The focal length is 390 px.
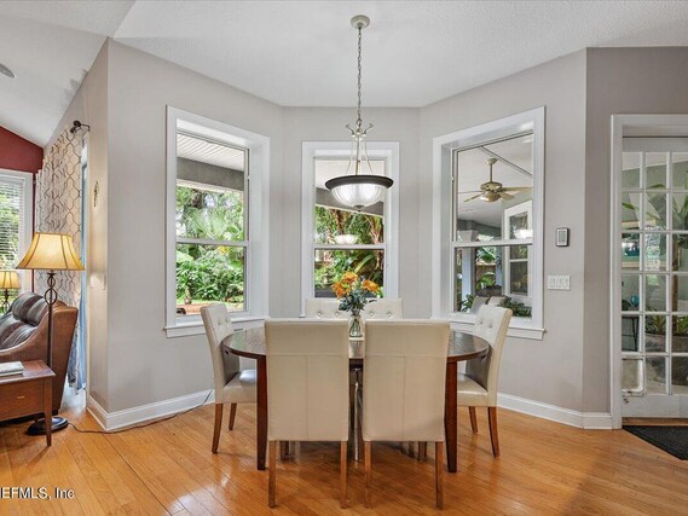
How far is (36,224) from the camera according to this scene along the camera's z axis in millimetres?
5050

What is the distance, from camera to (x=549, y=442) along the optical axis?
9.01 feet

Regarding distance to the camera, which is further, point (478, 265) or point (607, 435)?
point (478, 265)

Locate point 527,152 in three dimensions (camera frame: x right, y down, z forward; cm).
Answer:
(164, -94, 360)

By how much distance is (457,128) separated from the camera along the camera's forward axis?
381 centimetres

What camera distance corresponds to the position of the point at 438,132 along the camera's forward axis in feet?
12.9

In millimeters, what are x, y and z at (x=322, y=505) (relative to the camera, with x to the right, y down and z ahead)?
(-111, 1234, 1958)

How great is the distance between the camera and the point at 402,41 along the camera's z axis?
9.67 feet

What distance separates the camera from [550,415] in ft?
10.4

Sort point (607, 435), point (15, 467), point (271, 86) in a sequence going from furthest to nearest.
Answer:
point (271, 86), point (607, 435), point (15, 467)

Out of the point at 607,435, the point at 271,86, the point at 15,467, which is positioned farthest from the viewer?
the point at 271,86

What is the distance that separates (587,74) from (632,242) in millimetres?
1357

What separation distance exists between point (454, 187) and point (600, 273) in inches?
59.6

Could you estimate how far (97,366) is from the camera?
119 inches

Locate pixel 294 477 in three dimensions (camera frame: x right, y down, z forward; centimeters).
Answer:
(-28, 124, 221)

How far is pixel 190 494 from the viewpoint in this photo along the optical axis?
2.02 meters

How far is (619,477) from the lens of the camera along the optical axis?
2292mm

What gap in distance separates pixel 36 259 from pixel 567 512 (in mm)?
3513

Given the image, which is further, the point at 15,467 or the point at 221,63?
the point at 221,63

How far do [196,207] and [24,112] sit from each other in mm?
2545

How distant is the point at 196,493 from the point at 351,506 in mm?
809

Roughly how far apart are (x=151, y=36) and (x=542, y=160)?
10.4 feet

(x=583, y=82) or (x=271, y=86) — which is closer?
(x=583, y=82)
